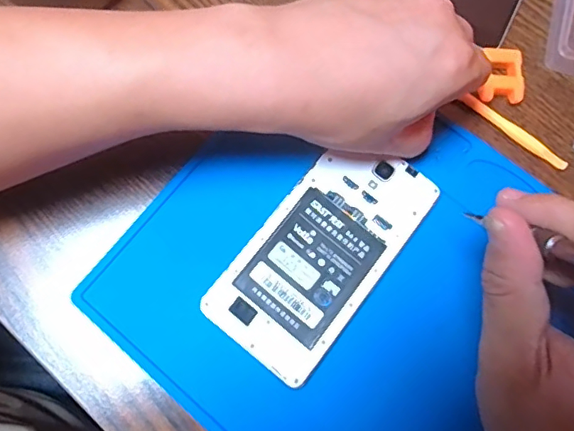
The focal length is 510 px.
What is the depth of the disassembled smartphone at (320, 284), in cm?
29.5
